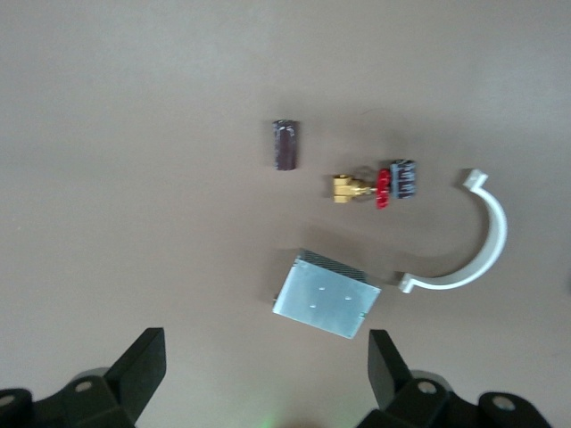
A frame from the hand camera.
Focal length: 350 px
**Length of the capacitor (centimeters)?**
6.4 cm

**What's the range from the camera to the red valve (centimeters)?**
45.7 cm

